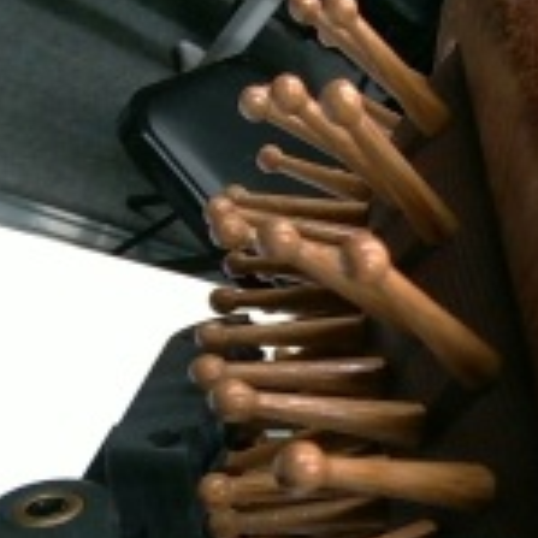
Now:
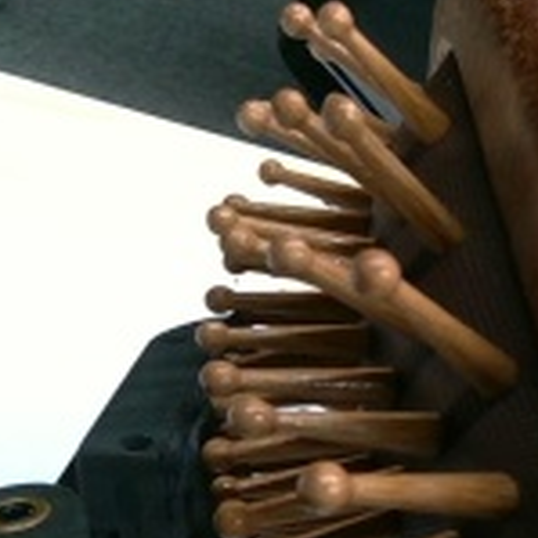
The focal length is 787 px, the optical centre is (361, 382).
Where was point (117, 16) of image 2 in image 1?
out of view
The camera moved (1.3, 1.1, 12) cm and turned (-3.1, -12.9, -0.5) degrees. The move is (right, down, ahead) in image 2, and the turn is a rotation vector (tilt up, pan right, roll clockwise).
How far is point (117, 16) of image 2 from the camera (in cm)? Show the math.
Same point in image 1: out of view, so can't triangulate
Estimated depth ≈ 130.9 cm
